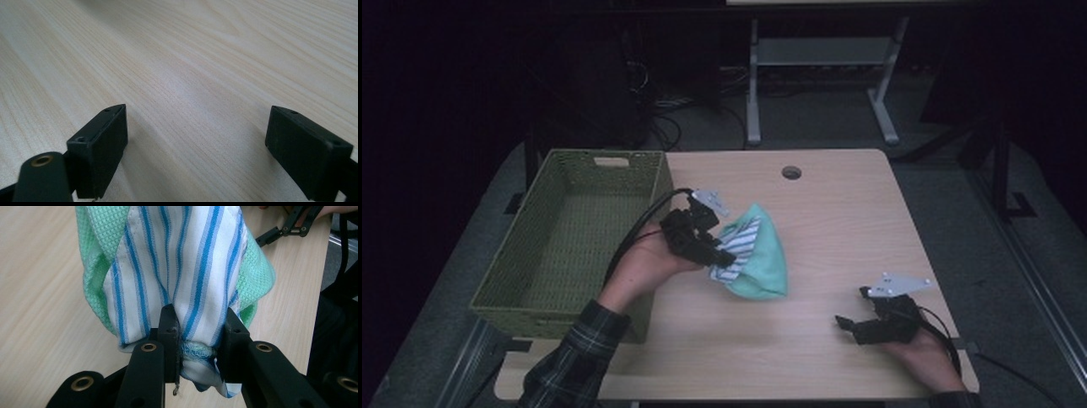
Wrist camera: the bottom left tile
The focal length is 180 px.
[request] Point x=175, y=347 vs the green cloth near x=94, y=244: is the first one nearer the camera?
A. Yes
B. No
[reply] A. Yes
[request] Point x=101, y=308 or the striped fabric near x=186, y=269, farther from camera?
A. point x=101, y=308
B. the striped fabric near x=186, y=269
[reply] A. point x=101, y=308
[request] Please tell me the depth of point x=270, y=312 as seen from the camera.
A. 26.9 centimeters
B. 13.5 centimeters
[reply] A. 26.9 centimeters
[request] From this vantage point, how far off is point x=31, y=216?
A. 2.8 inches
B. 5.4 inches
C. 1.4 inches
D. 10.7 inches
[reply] D. 10.7 inches
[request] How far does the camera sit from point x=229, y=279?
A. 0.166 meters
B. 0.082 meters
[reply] B. 0.082 meters
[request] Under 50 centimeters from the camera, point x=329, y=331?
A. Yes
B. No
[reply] A. Yes
